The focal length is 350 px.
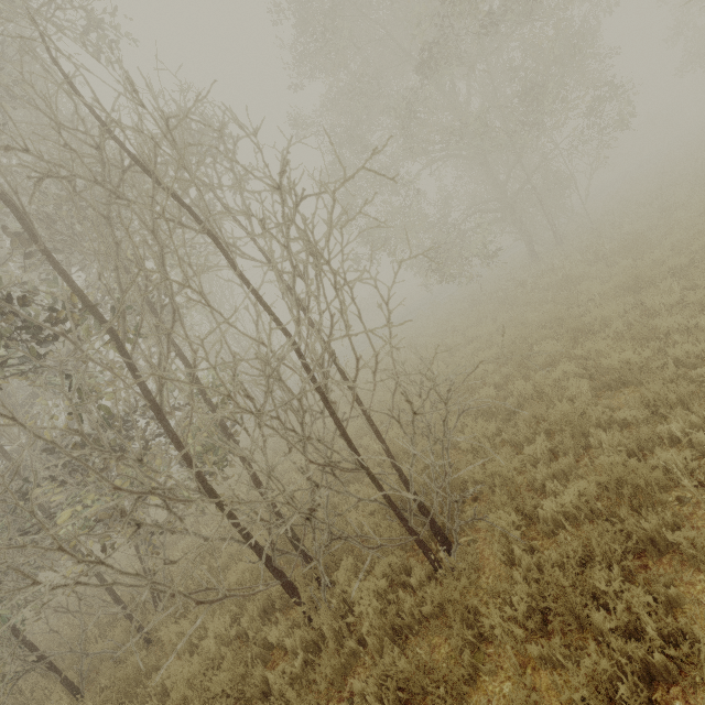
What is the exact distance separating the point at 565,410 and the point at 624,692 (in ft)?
10.5

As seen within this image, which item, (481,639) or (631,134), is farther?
(631,134)

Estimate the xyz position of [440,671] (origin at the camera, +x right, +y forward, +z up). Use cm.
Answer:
(83, 334, -303)

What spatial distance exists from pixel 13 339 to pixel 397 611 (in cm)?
577

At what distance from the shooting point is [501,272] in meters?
18.5

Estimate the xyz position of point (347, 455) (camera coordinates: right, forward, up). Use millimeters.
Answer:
(-120, 8547, -2497)

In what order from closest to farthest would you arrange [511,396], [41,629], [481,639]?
[481,639], [511,396], [41,629]

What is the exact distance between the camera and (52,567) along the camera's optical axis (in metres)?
3.49

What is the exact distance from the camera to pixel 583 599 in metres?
3.15

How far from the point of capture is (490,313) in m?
13.2

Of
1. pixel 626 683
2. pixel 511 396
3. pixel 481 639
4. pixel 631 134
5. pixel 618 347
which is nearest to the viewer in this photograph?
pixel 626 683

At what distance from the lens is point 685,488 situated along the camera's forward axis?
3725mm

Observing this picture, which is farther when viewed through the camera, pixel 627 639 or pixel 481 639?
pixel 481 639

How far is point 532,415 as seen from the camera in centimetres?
623

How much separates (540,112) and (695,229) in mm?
6028

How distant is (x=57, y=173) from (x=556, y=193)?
18456 millimetres

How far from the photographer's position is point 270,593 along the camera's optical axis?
570 cm

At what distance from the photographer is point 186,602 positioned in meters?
6.85

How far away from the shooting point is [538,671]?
307 cm

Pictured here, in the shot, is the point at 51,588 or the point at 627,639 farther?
the point at 51,588

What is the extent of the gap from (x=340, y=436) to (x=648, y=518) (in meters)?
3.17

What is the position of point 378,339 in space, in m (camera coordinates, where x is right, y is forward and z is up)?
(1.71, 23.34, 0.84)

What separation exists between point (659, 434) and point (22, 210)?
802 centimetres
